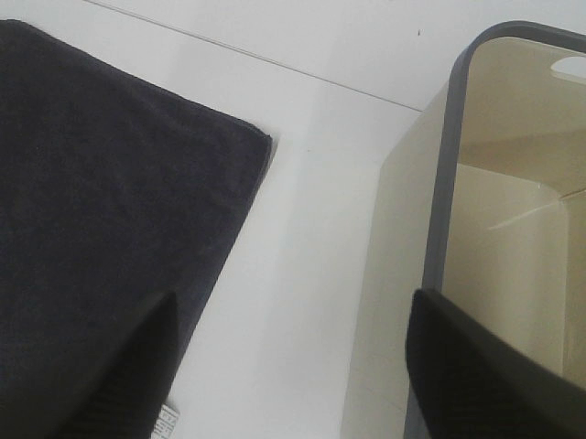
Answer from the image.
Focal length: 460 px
Comparing how far pixel (360, 77) and pixel (75, 266) are from the camera, the farther is pixel (360, 77).
Subtracting the depth of pixel (382, 345) from that of pixel (147, 140) gives 8 cm.
Between pixel (254, 66) and pixel (8, 231), the one that lies farther from the camera is pixel (254, 66).
distance from pixel (360, 77) to pixel (254, 66) is roughly 12 cm
